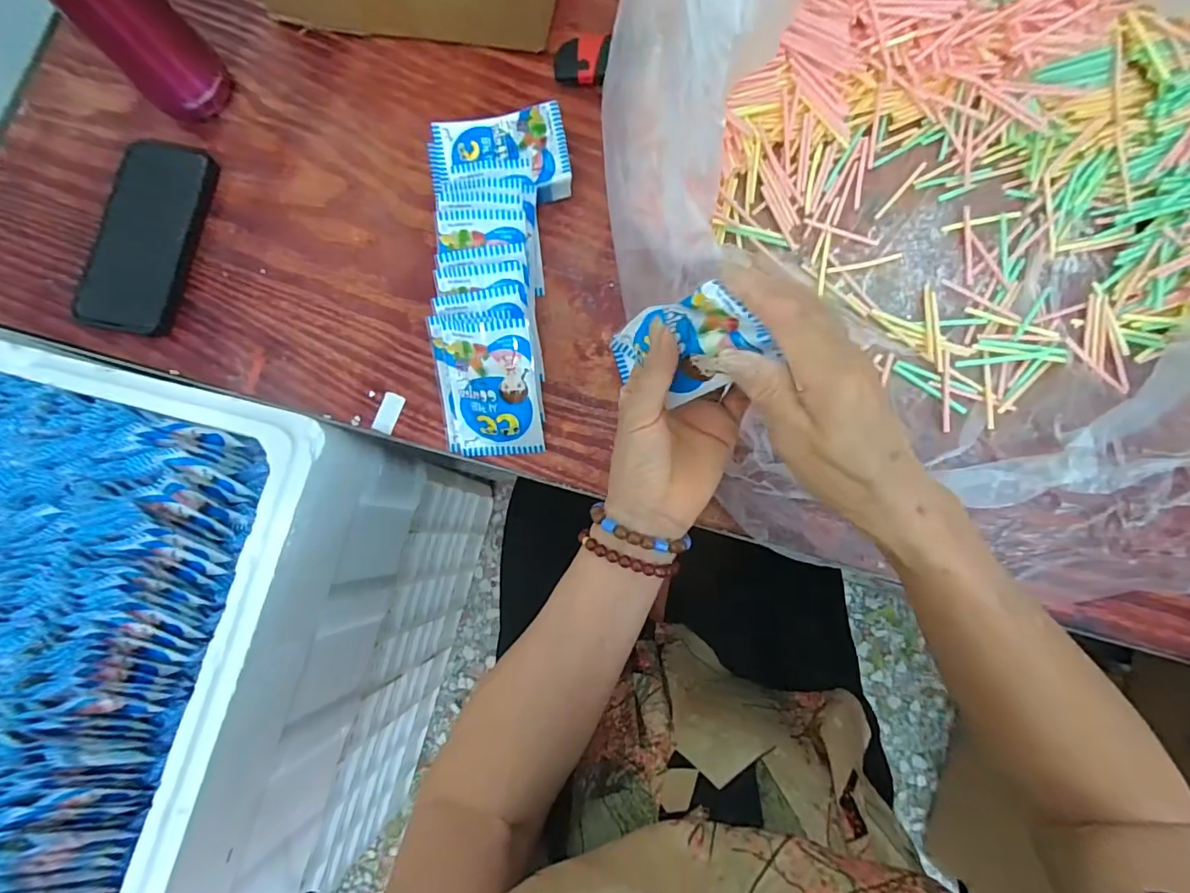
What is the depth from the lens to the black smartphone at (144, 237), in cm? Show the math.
Edges: (178, 143), (116, 331)
Physical size parallel to the image plane ~ 16.6 cm
Size in the image = sqrt((178 - 116)**2 + (331 - 143)**2) = 198 px
Focal length ~ 520 px
Distance = focal length * physical size / size in the image = 520 * 16.6 / 198 = 43.6 cm
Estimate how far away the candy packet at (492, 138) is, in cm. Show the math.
Edges: (430, 165), (566, 140)
Physical size parallel to the image plane ~ 11.4 cm
Size in the image = sqrt((566 - 430)**2 + (165 - 140)**2) = 138 px
Distance = focal length * physical size / size in the image = 520 * 11.4 / 138 = 43.0 cm
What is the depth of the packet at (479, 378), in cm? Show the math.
Edges: (486, 318), (486, 456)
Physical size parallel to the image plane ~ 10.3 cm
Size in the image = 456 - 318 = 138 px
Distance = focal length * physical size / size in the image = 520 * 10.3 / 138 = 38.8 cm
